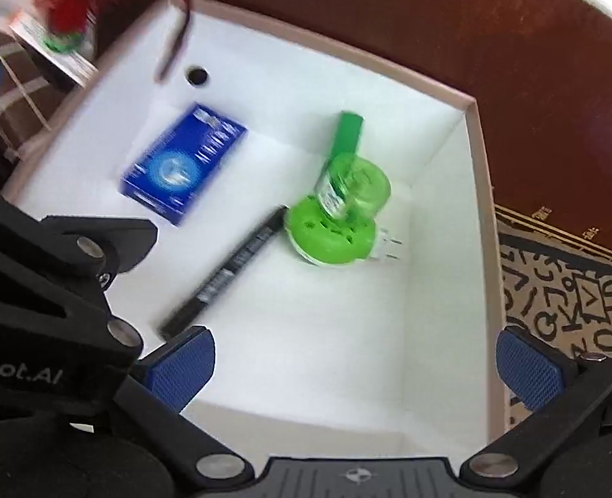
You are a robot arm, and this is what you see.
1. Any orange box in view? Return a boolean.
False
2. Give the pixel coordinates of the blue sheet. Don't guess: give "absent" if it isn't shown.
absent
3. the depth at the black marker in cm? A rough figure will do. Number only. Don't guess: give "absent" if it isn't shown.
33
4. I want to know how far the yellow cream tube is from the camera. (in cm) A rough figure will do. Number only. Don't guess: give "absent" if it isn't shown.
absent
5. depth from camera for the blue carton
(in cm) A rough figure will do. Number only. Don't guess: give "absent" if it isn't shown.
35
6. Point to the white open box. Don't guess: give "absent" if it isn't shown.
column 461, row 251
